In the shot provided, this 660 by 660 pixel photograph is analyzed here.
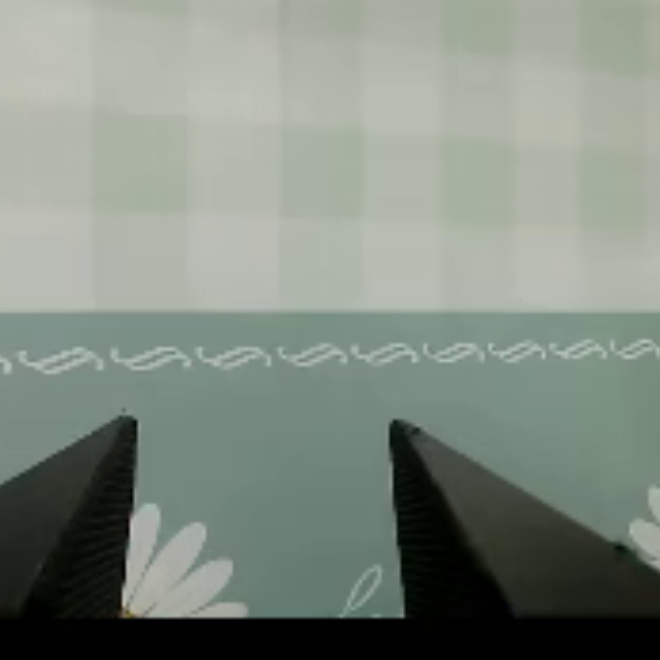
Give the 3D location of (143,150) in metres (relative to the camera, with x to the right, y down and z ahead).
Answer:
(-0.074, -0.071, 0.356)

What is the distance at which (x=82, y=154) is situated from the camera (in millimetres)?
347

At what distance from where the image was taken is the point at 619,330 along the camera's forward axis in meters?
0.457

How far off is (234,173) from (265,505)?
137 millimetres

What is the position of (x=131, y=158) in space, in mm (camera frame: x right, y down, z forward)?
(-78, -67, 355)

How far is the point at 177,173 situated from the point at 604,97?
220 millimetres

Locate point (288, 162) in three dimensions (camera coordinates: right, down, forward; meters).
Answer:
(-0.018, -0.070, 0.382)

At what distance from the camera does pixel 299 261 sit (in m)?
0.385

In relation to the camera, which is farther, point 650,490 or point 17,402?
point 650,490

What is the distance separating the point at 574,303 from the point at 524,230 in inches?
1.74

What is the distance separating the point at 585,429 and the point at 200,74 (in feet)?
0.803

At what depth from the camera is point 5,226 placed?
1.099ft

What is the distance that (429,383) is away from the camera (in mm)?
411

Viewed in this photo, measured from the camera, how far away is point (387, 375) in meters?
0.403

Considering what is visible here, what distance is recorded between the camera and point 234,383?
373mm

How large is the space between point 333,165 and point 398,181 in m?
0.032

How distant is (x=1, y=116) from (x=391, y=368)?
0.624 ft

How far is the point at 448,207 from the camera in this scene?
1.363ft

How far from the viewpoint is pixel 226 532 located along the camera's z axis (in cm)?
37.1
